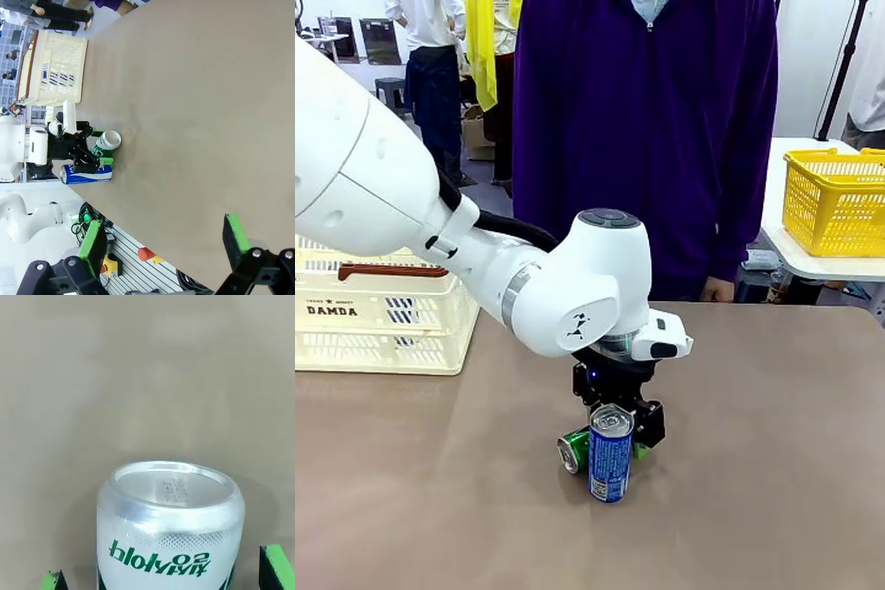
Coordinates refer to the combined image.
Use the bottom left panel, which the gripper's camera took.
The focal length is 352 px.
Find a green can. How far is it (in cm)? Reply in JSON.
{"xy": [169, 551], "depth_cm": 10.2}
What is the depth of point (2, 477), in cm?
14.7
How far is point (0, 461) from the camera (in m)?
0.14
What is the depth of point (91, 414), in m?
0.14
